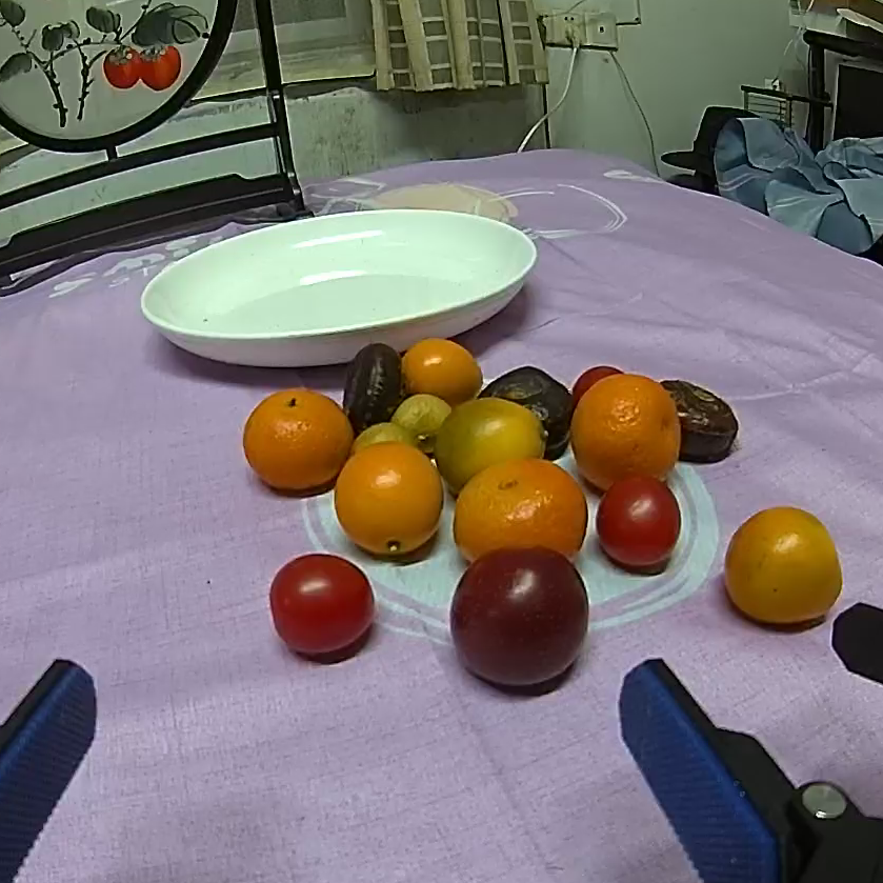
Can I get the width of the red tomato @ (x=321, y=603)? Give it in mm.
30 mm.

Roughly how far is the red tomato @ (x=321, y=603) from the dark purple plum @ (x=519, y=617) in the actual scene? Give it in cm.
5.5 cm.

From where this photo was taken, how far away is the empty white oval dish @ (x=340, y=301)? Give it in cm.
41.1 cm.

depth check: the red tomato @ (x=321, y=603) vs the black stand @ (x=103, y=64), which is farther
The black stand.

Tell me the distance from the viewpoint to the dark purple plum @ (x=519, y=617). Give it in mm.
156 mm.

